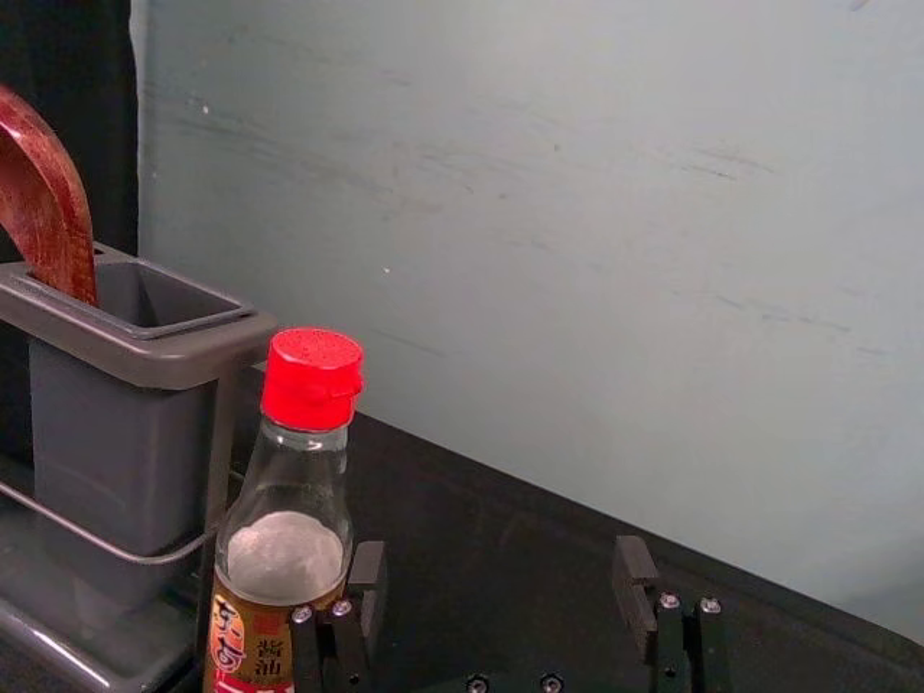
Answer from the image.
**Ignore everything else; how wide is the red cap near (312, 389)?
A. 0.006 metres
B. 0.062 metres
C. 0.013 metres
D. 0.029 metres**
D. 0.029 metres

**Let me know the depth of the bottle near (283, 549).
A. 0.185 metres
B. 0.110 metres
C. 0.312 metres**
A. 0.185 metres

